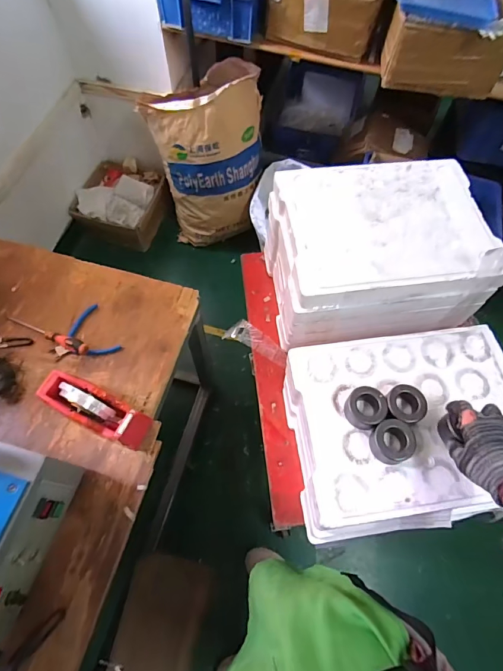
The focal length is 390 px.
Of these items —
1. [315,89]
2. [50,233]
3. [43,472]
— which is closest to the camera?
[43,472]

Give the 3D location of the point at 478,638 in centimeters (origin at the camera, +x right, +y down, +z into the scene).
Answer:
(71.3, 94.5, 125.6)

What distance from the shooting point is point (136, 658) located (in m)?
1.15

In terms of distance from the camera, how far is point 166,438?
4.609 ft

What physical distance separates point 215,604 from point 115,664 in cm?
29.7

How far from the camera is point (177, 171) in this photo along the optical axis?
1435 millimetres

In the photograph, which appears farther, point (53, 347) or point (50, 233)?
point (50, 233)

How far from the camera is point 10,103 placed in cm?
122.7

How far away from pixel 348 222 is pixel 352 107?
5.707 ft

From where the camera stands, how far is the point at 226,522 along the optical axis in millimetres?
1339

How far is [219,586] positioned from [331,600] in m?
0.90

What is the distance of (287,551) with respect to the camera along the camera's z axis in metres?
1.26

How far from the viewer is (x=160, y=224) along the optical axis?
1.77 m

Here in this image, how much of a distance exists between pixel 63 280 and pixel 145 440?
452 mm

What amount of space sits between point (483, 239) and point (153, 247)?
144.3 centimetres

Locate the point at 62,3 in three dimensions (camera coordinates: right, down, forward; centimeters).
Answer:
(-60.0, -105.6, 122.6)

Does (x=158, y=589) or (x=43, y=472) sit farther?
(x=158, y=589)

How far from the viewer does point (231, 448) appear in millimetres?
1417

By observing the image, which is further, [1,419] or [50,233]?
[50,233]

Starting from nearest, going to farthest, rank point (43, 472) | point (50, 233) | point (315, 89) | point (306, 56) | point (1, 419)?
1. point (43, 472)
2. point (1, 419)
3. point (306, 56)
4. point (50, 233)
5. point (315, 89)

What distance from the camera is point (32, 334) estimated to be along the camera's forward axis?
89.5 cm

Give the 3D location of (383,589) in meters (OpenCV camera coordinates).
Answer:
(0.447, 0.855, 1.354)

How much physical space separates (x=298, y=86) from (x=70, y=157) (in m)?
1.35
